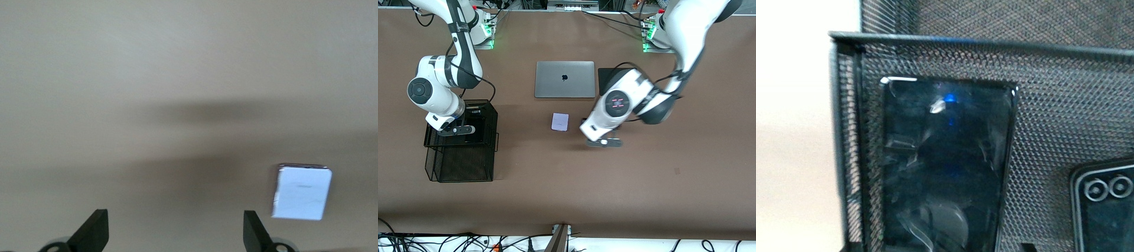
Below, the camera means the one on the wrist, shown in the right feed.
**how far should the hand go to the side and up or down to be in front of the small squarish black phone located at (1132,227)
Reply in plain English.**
The planar move that aligns the end effector with the small squarish black phone located at (1132,227) is 12.3 cm right and 0.9 cm up.

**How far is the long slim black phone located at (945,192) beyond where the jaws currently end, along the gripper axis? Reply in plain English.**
Counting only the direction the gripper points, the long slim black phone located at (945,192) is ahead of the jaw tips by 4.5 cm.

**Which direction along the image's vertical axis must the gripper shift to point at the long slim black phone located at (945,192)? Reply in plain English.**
Per the wrist feed, pointing the jaws at the long slim black phone located at (945,192) needs a move up.

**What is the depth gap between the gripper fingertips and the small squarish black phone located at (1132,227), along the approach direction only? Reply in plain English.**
The approach depth from the fingertips to the small squarish black phone located at (1132,227) is about 1.0 cm.

